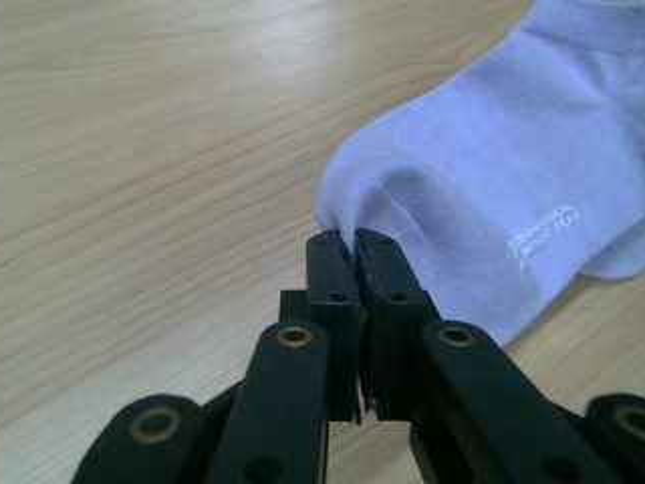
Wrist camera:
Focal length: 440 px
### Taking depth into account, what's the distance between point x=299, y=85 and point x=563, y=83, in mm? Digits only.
136

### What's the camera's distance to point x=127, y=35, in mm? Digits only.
256

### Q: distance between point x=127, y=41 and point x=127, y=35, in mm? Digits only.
6

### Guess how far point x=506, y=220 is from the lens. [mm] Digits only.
163

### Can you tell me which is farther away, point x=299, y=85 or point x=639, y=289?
point x=299, y=85

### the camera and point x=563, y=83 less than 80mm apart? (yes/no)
no

